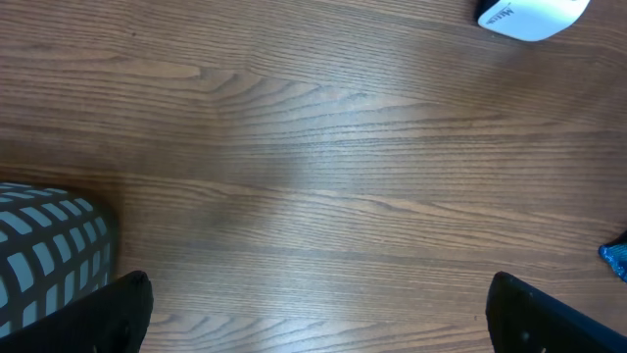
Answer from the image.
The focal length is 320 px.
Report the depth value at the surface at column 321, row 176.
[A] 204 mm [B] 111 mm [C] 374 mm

C

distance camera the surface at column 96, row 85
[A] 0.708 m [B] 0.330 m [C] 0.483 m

B

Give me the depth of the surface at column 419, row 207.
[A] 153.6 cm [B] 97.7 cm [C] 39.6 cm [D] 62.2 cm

C

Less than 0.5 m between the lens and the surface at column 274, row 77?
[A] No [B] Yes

B

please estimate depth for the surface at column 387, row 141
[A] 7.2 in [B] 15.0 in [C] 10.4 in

B

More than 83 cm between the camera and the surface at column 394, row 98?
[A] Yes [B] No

B

